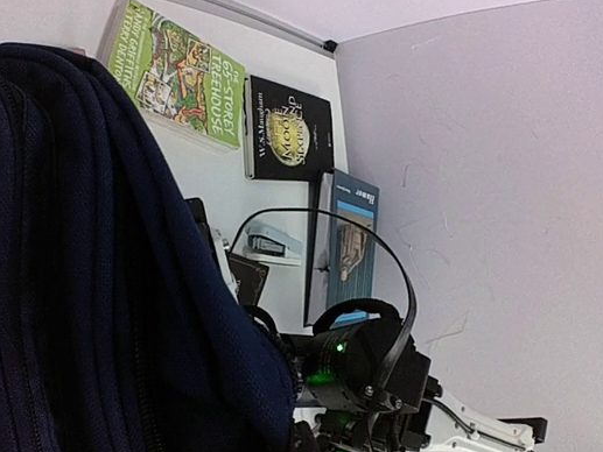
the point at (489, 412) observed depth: 709 mm
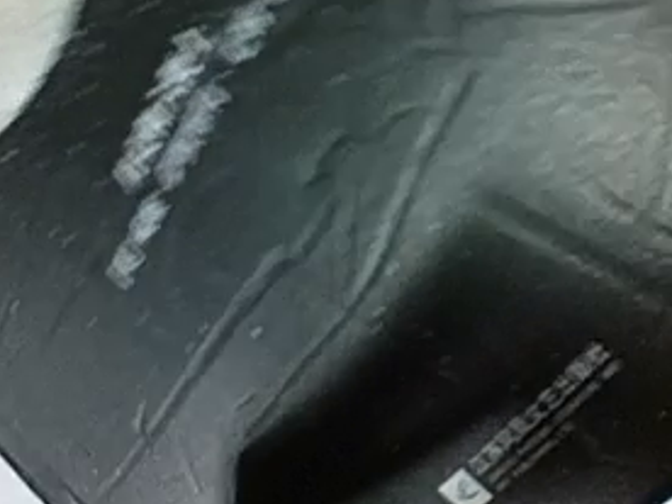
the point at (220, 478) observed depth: 105 mm
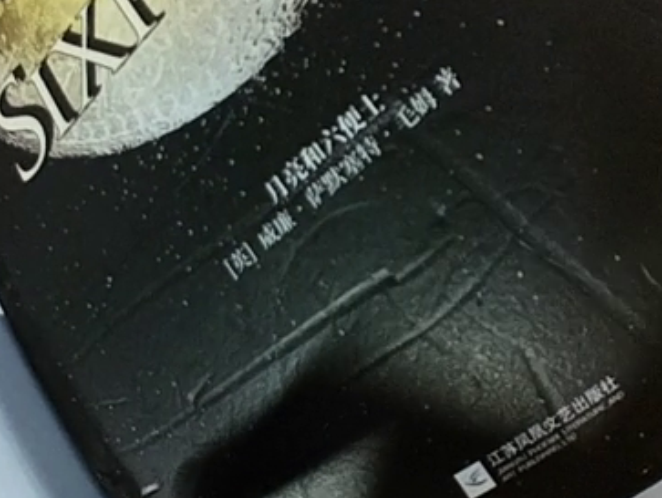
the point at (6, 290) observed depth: 115 mm
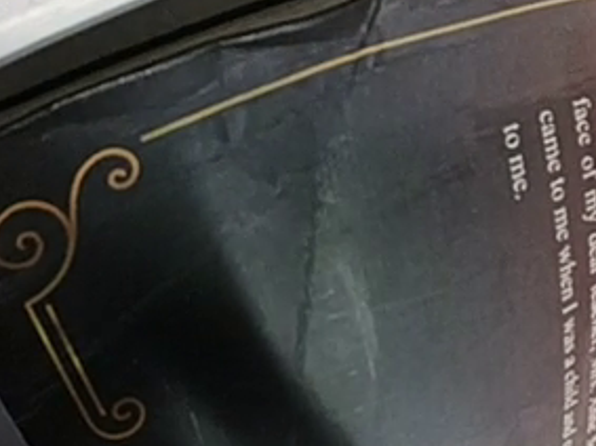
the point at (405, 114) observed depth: 80 mm
